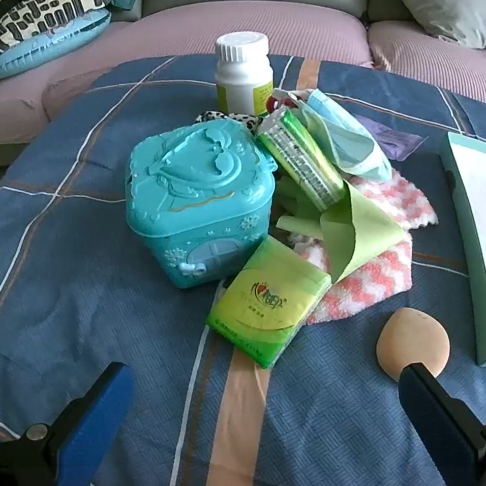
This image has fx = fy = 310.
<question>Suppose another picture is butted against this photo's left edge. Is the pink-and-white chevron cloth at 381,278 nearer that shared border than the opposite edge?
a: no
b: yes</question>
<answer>a: no</answer>
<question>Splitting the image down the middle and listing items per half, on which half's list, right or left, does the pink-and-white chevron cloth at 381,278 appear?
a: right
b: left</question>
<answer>a: right</answer>
